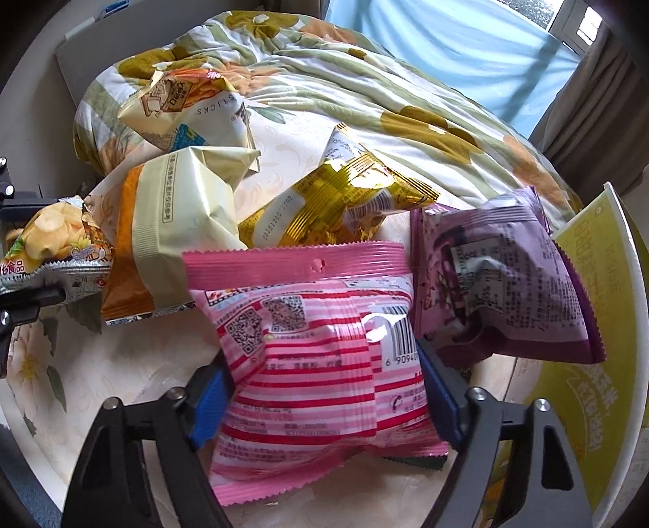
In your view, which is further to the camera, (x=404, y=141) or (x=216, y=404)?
(x=404, y=141)

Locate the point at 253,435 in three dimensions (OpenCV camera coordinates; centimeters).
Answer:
(-2.4, 5.1, 6.6)

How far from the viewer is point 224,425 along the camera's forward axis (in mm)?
71

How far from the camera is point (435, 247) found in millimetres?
123

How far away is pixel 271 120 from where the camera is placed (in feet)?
0.70

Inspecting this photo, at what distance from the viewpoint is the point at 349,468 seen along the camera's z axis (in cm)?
11.1

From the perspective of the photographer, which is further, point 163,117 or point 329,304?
point 163,117

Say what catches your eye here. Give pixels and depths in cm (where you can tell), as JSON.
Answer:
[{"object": "yellow-green box", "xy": [603, 324]}, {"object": "gold foil packet", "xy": [348, 199], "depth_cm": 12.2}, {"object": "pink striped snack packet", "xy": [312, 332], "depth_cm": 7.4}, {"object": "orange-and-cream bag", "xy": [170, 235], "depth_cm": 9.6}, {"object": "flowered quilt", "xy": [405, 94], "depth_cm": 58.3}, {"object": "purple packet", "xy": [506, 280], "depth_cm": 9.4}]

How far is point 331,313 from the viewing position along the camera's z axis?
0.08m

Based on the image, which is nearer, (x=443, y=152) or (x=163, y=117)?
(x=163, y=117)

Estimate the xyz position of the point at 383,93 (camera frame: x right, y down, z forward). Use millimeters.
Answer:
(164, -536, 568)

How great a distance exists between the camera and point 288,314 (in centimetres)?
7.9

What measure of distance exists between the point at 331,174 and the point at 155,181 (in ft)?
0.30

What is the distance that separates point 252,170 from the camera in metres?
0.18

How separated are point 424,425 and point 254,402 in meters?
0.06

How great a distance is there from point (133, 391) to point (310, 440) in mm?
126

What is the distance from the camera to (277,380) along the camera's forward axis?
6.9 centimetres

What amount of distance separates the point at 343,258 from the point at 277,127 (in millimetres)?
174
